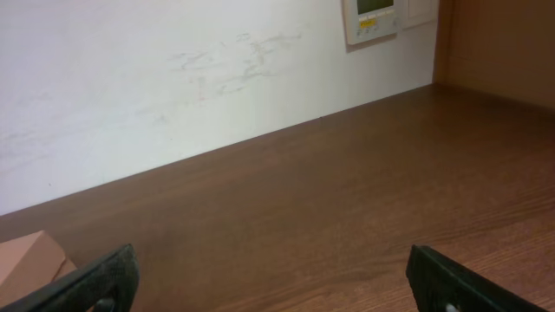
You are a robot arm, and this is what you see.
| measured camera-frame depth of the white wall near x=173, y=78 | 55.5 centimeters. |
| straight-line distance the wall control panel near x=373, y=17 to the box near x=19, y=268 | 68.0 centimeters. |
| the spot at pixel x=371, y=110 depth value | 63.4 centimeters. |
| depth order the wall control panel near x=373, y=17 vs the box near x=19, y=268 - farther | The wall control panel. |
